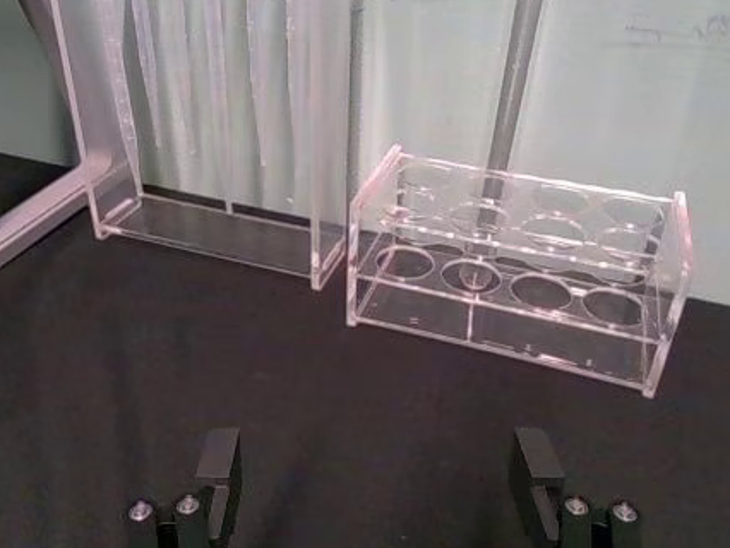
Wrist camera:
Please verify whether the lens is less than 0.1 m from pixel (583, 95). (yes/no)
no

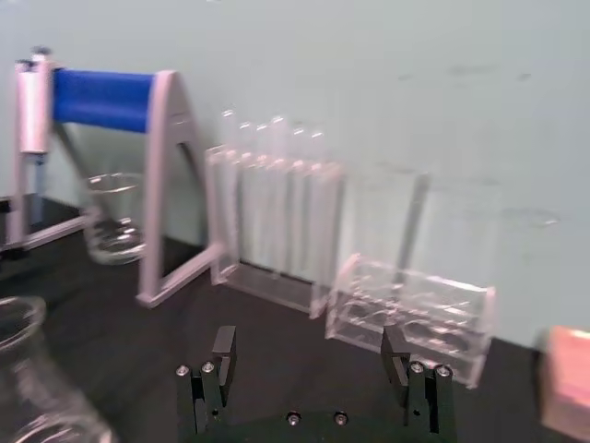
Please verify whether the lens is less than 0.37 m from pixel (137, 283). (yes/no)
no

